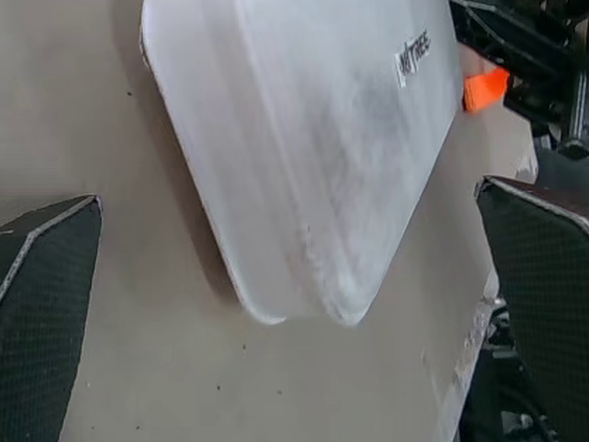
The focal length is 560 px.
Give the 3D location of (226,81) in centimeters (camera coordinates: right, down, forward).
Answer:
(-1.3, -2.6, 10.3)

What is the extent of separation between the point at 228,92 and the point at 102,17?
1.24 inches

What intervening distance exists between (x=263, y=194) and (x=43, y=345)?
0.170 ft

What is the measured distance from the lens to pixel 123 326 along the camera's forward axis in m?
0.10

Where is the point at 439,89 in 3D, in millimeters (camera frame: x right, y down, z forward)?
(52, -47, 203)

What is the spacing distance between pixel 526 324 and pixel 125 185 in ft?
0.24

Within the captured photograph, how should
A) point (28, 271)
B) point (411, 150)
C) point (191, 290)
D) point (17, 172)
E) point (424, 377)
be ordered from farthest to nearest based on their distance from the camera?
point (424, 377), point (411, 150), point (191, 290), point (17, 172), point (28, 271)

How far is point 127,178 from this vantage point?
0.358ft

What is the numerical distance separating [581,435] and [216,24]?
3.35 inches

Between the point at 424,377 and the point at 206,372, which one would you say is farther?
the point at 424,377

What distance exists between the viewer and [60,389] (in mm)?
78

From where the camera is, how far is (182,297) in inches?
4.74

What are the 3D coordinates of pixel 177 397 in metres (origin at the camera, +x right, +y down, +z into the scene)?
(-0.024, 0.037, 0.117)

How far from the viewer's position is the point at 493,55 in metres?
0.27

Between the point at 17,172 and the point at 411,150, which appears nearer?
the point at 17,172

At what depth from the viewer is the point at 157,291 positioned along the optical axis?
0.11 meters

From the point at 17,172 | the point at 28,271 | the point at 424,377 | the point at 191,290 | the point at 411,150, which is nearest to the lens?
the point at 28,271

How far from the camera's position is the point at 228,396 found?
131 mm

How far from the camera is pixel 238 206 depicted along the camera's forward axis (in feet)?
0.38

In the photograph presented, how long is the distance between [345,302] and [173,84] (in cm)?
5.8

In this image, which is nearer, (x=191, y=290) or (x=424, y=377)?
(x=191, y=290)

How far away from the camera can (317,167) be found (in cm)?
11.3

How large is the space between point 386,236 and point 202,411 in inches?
2.36
